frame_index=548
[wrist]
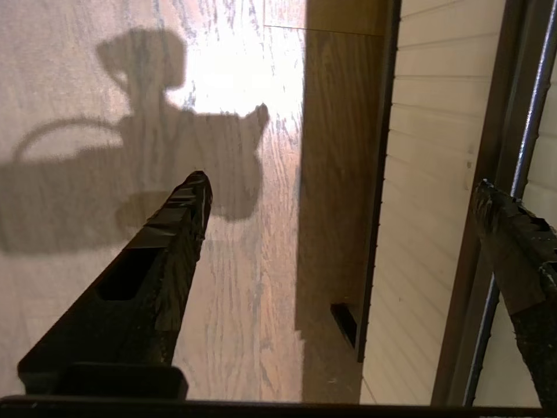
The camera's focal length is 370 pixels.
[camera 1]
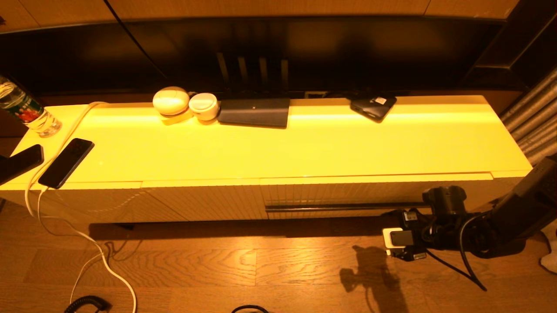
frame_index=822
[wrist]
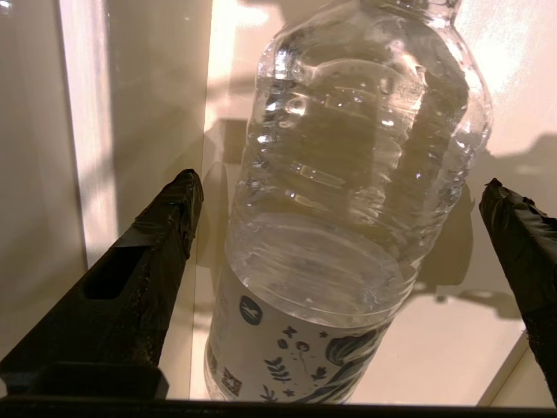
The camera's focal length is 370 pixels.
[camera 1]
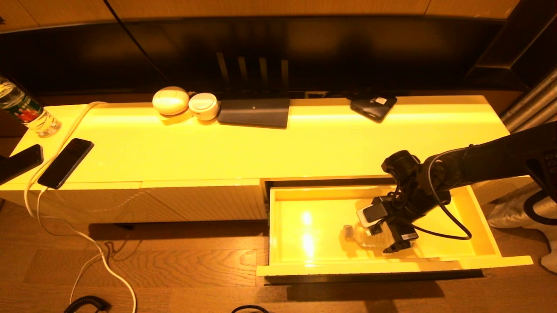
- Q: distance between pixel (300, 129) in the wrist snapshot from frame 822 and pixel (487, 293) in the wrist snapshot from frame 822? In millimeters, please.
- Looks like 137 millimeters.
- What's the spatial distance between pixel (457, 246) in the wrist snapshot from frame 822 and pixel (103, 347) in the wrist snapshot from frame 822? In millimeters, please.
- They're about 153 millimeters apart.
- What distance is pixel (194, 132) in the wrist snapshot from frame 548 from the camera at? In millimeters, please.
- Estimated at 391 millimeters.
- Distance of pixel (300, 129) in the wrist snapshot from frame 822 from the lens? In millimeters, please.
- About 109 millimeters from the camera.
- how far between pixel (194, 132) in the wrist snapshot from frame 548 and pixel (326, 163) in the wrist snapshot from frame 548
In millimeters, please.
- Just about 145 millimeters.
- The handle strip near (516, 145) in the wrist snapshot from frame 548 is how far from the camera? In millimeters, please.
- It's 158 millimeters away.
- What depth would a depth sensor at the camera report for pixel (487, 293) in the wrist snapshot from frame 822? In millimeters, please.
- 179 millimeters, roughly.
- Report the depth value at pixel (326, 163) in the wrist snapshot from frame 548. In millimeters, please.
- Pixel (326, 163) in the wrist snapshot from frame 548 sits about 420 millimeters away.
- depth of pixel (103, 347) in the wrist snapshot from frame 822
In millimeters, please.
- Looks like 68 millimeters.
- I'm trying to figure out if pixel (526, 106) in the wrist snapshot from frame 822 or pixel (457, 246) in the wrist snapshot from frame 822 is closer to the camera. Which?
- Pixel (526, 106) in the wrist snapshot from frame 822 is closer to the camera.
